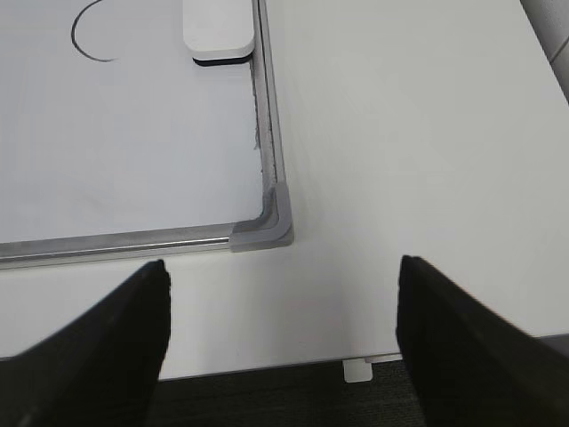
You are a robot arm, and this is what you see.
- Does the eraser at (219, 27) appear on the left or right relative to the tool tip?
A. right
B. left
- B. left
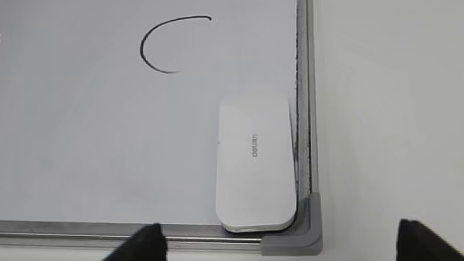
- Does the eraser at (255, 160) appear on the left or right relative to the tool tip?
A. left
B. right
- A. left
